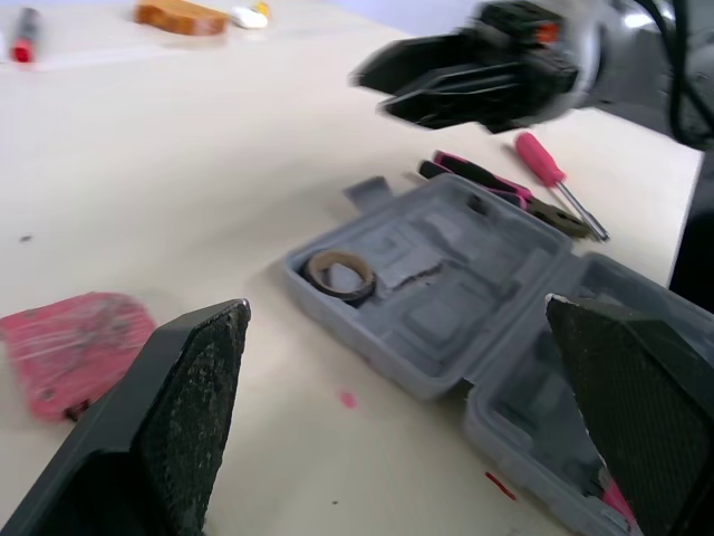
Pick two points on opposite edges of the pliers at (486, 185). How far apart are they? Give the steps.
Physical span: about 15.1 cm
Edges: (426, 161), (588, 227)
Apparent span = sqrt((588 - 426)^2 + (227 - 161)^2) = 175 px
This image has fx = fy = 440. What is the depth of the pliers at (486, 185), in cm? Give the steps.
Depth = focal length * physical span / apparent span = 440 * 15.1 / 175 = 38.0 cm
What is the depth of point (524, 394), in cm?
21.9
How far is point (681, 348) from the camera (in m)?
0.07
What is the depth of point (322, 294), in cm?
24.8
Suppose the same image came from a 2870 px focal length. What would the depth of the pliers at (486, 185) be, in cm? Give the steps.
Depth = focal length * physical span / apparent span = 2870 * 15.1 / 175 = 247.6 cm
